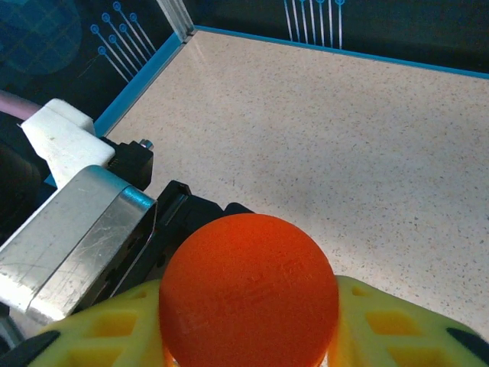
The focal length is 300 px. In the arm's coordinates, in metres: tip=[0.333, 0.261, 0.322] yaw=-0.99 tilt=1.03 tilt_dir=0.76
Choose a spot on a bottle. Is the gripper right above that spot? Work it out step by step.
Bottle: at (248, 294)
Spot straight below the gripper: (250, 297)
Error right in the image ≈ 0.005 m
Error up in the image ≈ -0.003 m
Image right, in the arm's axes = (cos(yaw), sin(yaw)) = (cos(-0.99), sin(-0.99)) = (0.549, -0.836)
Image up, in the arm's axes = (-sin(yaw), cos(yaw)) = (0.836, 0.549)
Move = error right * image right + error up * image up = 0.005 * (0.549, -0.836) + (-0.003) * (0.836, 0.549) = (0.000, -0.006) m
Target = tip + move = (0.333, 0.261) + (0.000, -0.006) = (0.333, 0.255) m
Length of the move = sqrt(0.000^2 + (-0.006)^2) = 0.006 m
Lined up (within 0.02 m)? 0.006 < 0.02, so yes
